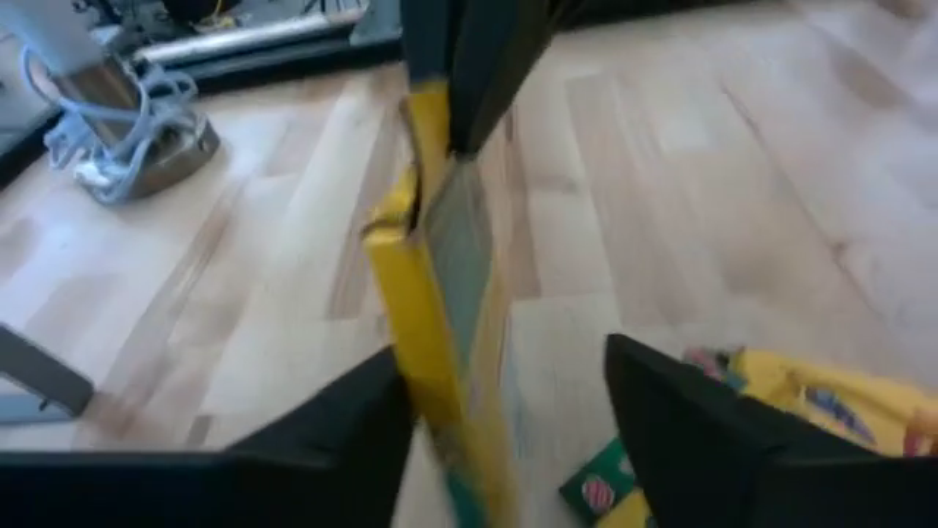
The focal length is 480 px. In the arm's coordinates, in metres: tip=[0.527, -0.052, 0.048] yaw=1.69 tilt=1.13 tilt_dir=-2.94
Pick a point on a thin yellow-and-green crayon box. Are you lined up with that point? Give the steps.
Thin yellow-and-green crayon box: pixel (428, 232)
Going straight down, the gripper lands at: (538, 464)
Error right in the picture ≈ -0.009 m
Error up in the picture ≈ -0.008 m, ignoring height (the point only appears above the landing spot because of the viewpoint)
Picture right, in the arm's axes = (cos(yaw), sin(yaw)) = (cos(1.69), sin(1.69)) = (-0.119, 0.993)
Picture up, in the arm's axes = (-sin(yaw), cos(yaw)) = (-0.993, -0.119)
Move = error right × picture right + error up × picture up = -0.009 × (-0.119, 0.993) + (-0.008) × (-0.993, -0.119) = (0.009, -0.008) m
Target = tip + move = (0.527, -0.052) + (0.009, -0.008) = (0.536, -0.060) m
Distance to move = √(0.009² + (-0.008)²) = 0.012 m
Lined up (within 0.02 m)? 0.012 < 0.02, so yes
